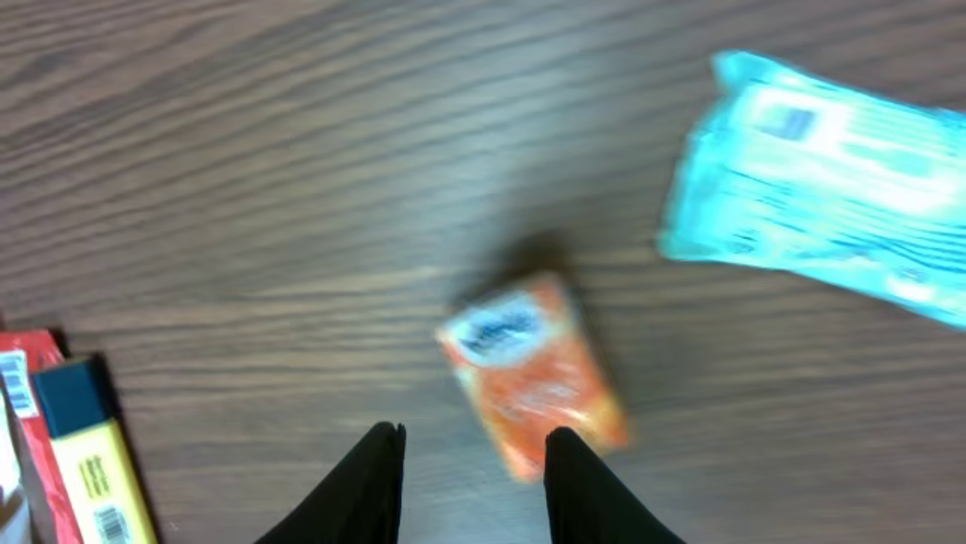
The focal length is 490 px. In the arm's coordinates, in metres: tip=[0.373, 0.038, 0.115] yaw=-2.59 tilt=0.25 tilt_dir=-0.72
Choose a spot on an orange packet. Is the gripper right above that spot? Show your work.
Orange packet: at (532, 380)
Going straight down, the gripper lands at: (498, 314)
Offset right in the image ≈ 0.013 m
Offset up in the image ≈ -0.026 m
Image right, in the arm's axes = (cos(yaw), sin(yaw)) = (cos(-2.59), sin(-2.59)) = (-0.852, -0.524)
Image up, in the arm's axes = (-sin(yaw), cos(yaw)) = (0.524, -0.852)
Move = offset right × image right + offset up × image up = 0.013 × (-0.852, -0.524) + (-0.026) × (0.524, -0.852) = (-0.025, 0.015) m
New position = tip + move = (0.373, 0.038) + (-0.025, 0.015) = (0.348, 0.053) m
Length of the move = √((-0.025)² + 0.015²) = 0.029 m
Lined up (within 0.02 m)? 0.029 ≥ 0.02, so no
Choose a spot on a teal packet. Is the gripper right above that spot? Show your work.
Teal packet: at (820, 191)
Going straight down, the gripper lands at: (498, 314)
Offset right in the image ≈ 0.114 m
Offset up in the image ≈ 0.048 m
Image right, in the arm's axes = (cos(yaw), sin(yaw)) = (cos(-2.59), sin(-2.59)) = (-0.852, -0.524)
Image up, in the arm's axes = (-sin(yaw), cos(yaw)) = (0.524, -0.852)
Move = offset right × image right + offset up × image up = 0.114 × (-0.852, -0.524) + 0.048 × (0.524, -0.852) = (-0.072, -0.101) m
New position = tip + move = (0.373, 0.038) + (-0.072, -0.101) = (0.301, -0.063) m
Length of the move = √((-0.072)² + (-0.101)²) = 0.124 m
Lined up (within 0.02 m)? 0.124 ≥ 0.02, so no
